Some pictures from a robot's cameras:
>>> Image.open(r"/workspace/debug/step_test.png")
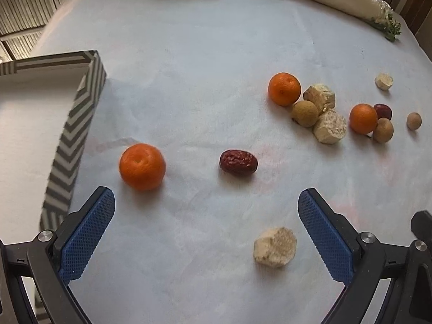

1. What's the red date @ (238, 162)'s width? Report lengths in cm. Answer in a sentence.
The red date @ (238, 162) is approximately 2.0cm in width.
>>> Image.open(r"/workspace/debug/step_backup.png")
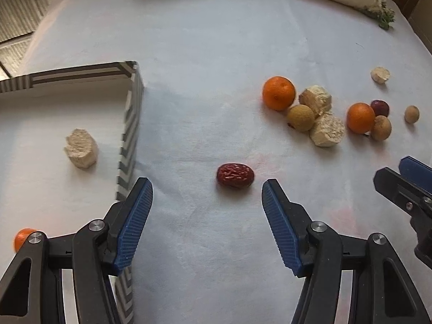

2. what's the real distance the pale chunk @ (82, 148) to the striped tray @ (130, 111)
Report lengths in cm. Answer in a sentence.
Between the pale chunk @ (82, 148) and the striped tray @ (130, 111), the distance is 5.1cm.
